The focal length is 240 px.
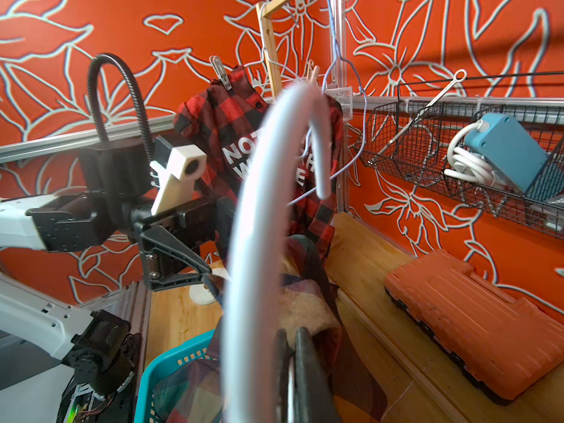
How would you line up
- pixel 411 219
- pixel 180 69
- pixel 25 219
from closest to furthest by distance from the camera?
pixel 25 219, pixel 180 69, pixel 411 219

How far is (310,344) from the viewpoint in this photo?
84 mm

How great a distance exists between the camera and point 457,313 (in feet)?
1.462

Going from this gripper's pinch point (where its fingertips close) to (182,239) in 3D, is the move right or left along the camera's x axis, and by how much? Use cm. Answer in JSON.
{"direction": "left", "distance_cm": 12.6}

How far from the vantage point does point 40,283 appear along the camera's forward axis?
0.684 m

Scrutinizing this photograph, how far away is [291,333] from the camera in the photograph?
0.439ft

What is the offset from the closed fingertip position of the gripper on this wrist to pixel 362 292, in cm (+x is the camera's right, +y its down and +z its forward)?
(20.1, 14.3, 50.2)

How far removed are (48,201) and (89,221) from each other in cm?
8.0

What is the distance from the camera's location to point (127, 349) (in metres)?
0.557

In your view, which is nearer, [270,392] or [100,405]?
[270,392]

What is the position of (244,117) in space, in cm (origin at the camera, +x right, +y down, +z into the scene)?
(-7.4, -17.5, 47.5)

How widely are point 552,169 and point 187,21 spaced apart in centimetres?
77.7

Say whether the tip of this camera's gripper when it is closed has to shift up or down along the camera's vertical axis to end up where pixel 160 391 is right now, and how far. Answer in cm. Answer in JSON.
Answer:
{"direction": "down", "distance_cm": 21.5}

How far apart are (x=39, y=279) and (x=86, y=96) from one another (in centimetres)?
47.7

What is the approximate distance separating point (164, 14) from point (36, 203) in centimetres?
49.2

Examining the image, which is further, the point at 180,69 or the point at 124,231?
the point at 180,69

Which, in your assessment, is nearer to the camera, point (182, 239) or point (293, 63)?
point (182, 239)

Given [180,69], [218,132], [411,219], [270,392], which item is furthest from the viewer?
[411,219]

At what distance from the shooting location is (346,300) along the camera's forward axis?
1.866ft

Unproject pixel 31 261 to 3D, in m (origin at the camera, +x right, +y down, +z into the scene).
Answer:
(-0.654, 0.123, 0.657)

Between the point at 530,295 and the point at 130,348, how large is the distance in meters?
0.855

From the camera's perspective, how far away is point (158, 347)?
56.6cm

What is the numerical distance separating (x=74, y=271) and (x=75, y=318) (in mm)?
354

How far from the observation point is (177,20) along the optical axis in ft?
1.916

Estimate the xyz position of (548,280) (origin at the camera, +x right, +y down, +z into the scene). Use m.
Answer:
(0.495, 0.119, 0.417)

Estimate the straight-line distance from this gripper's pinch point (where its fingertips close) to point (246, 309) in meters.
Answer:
0.057

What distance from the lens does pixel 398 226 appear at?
0.733 metres
